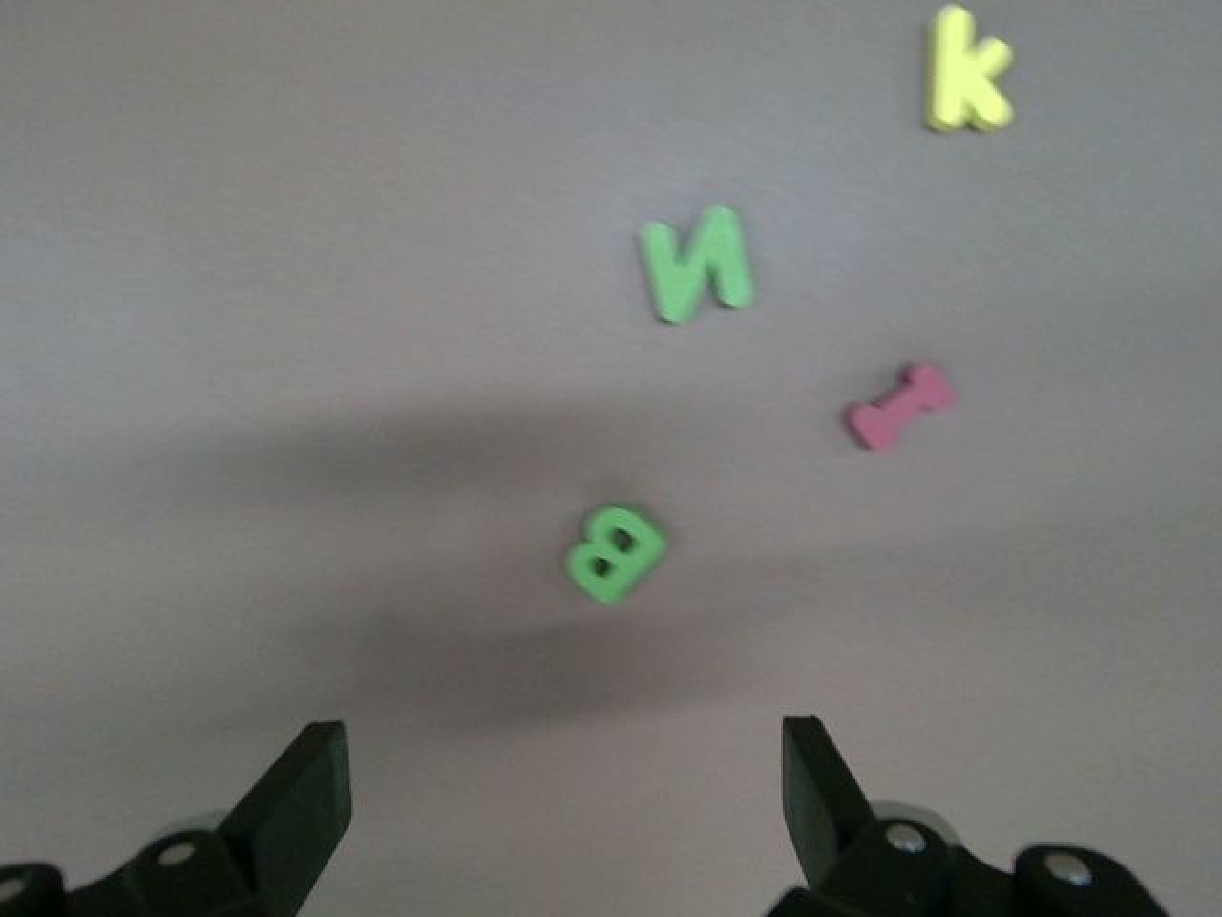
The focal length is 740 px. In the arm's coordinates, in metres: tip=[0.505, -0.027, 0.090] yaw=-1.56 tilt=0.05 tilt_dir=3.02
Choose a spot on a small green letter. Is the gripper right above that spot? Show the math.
Small green letter: pixel (621, 549)
Where the gripper would land: (581, 594)
Error right in the picture ≈ 0.014 m
Error up in the picture ≈ 0.015 m
Picture right, in the arm's axes = (cos(yaw), sin(yaw)) = (cos(-1.56), sin(-1.56)) = (0.011, -1.000)
Picture up, in the arm's axes = (-sin(yaw), cos(yaw)) = (1.000, 0.011)
Move = error right * picture right + error up * picture up = 0.014 * (0.011, -1.000) + 0.015 * (1.000, 0.011) = (0.015, -0.014) m
Goal = tip + move = (0.505, -0.027) + (0.015, -0.014) = (0.520, -0.041) m
Length of the move = sqrt(0.015^2 + (-0.014)^2) = 0.021 m
Lined up (within 0.02 m)? 0.021 >= 0.02, so no
